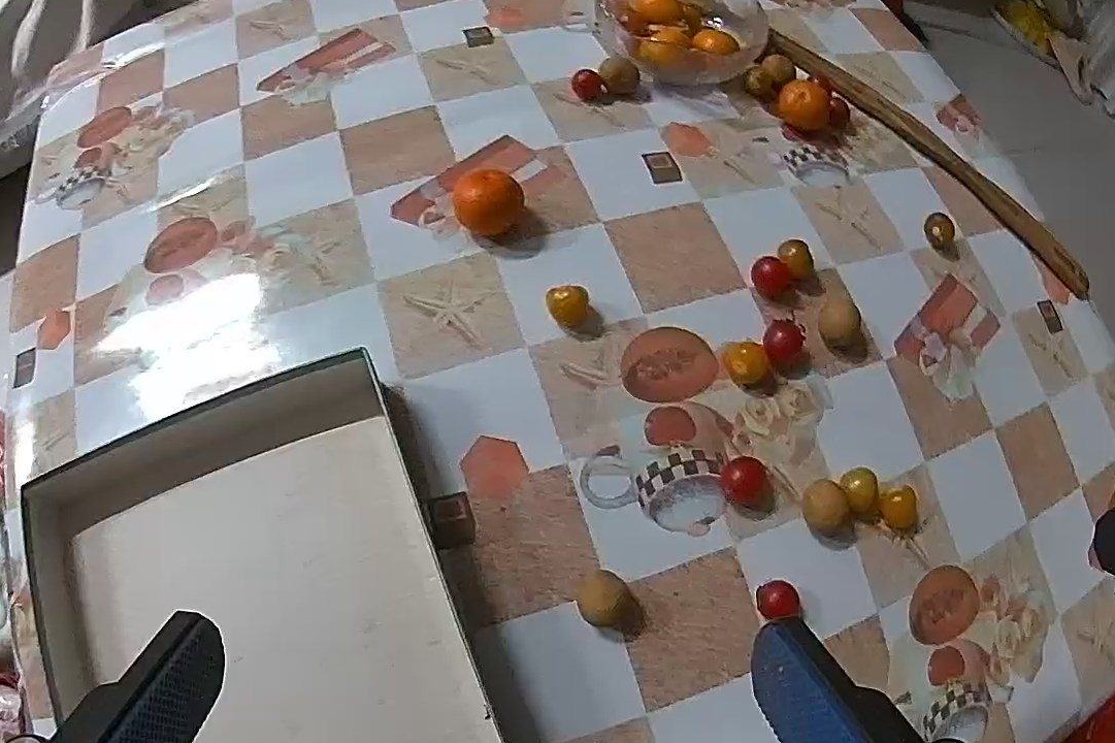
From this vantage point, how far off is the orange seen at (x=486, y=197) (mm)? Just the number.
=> 320
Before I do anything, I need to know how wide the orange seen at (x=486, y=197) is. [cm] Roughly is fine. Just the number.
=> 4
